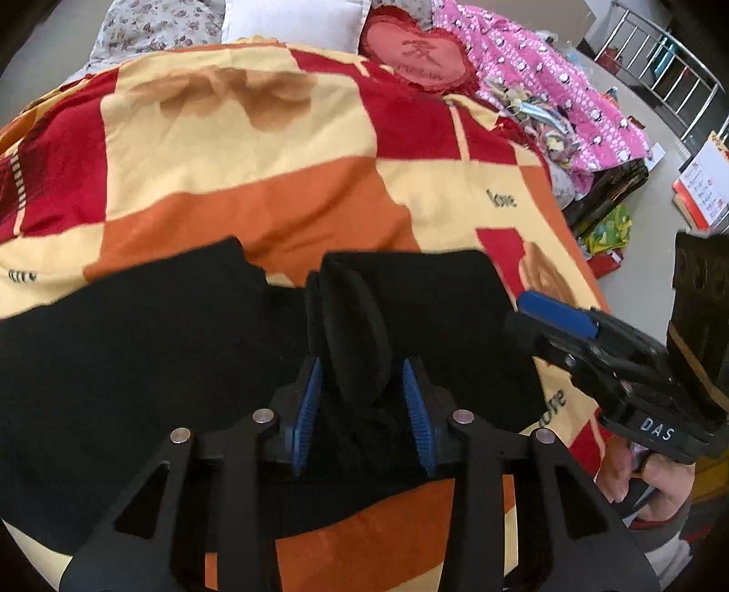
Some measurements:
<question>From this vantage point, how far off is point column 317, row 218? I need it in centimeters.</question>
<answer>20.2</answer>
<question>Calculate the distance from point column 511, row 221 to point column 379, row 122. I need it in centimeters.</question>
<answer>20.0</answer>
<question>how far away is point column 511, row 221 from the camera in this shot
I need it in centimeters.</question>
<answer>30.8</answer>
<question>What's the spatial distance between point column 317, row 218 and point column 551, row 249? I need it in centimeters.</question>
<answer>30.8</answer>
<question>Point column 551, row 249 vs point column 385, row 170: how much deeper into the scene is the first? I need it in centimeters.</question>
<answer>5.6</answer>
<question>Where along the depth axis is point column 269, row 222, counting from the camera? I need it in centimeters.</question>
<answer>18.3</answer>
<question>What's the camera's distance to point column 379, row 122? I need it in centimeters.</question>
<answer>24.2</answer>
<question>What's the distance from my viewpoint to point column 207, row 315? I need it in centimeters.</question>
<answer>12.6</answer>
